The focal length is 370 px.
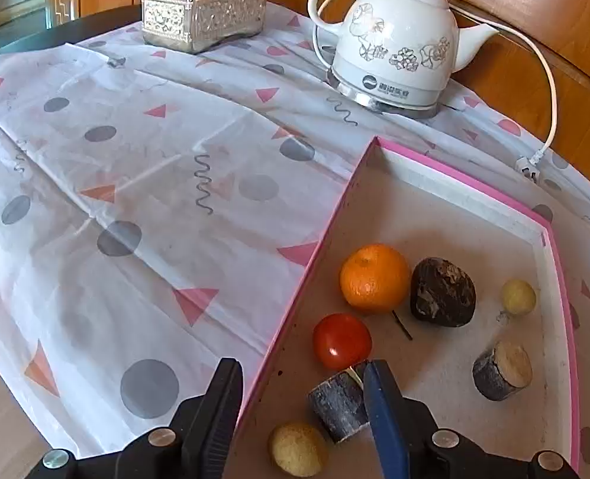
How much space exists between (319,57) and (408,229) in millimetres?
320

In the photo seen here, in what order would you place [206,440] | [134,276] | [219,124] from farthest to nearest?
1. [219,124]
2. [134,276]
3. [206,440]

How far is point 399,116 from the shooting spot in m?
0.39

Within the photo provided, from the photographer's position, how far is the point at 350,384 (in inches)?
5.61

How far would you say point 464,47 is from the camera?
1.198 ft

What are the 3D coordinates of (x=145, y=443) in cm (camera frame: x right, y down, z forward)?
(-3.4, 4.4, 6.6)

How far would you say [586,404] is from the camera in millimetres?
191

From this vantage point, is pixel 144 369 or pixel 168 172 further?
pixel 168 172

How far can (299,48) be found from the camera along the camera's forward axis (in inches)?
19.63

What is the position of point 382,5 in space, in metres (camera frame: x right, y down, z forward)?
(0.097, -0.269, 0.343)

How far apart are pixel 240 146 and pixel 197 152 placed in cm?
3.7

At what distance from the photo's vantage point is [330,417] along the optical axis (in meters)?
0.14

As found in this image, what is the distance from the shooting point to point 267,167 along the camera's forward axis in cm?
29.1

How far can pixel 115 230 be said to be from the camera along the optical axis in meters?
0.22

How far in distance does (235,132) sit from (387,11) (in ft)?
0.74

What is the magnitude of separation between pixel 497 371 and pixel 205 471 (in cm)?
17.3

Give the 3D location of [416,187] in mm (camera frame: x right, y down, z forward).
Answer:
(107, -47, 308)

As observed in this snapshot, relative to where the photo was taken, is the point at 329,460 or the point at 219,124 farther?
the point at 219,124

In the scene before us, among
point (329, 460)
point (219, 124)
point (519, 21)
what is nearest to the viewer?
point (329, 460)

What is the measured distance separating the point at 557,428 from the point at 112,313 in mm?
277

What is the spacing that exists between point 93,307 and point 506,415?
9.96 inches

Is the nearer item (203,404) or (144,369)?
(203,404)

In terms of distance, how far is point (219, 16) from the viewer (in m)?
0.44
